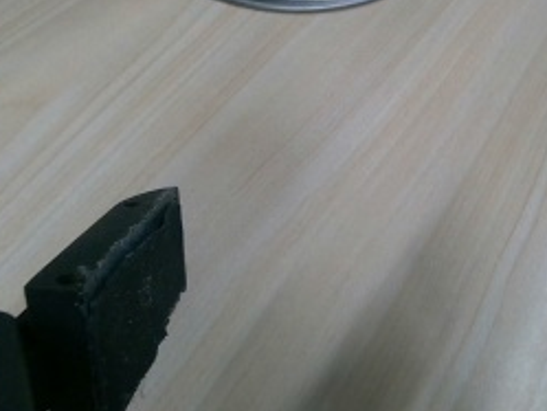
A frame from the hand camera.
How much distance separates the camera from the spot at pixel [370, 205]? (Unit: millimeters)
Approx. 151 millimeters.
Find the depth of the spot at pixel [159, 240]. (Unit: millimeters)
Approx. 87 millimeters.
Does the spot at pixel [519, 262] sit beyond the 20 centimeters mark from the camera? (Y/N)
N.
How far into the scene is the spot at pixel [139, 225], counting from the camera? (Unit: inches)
Approx. 3.2 inches.
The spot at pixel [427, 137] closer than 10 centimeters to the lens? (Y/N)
N.
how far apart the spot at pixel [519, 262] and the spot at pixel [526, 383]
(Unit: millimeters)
Approx. 36 millimeters.
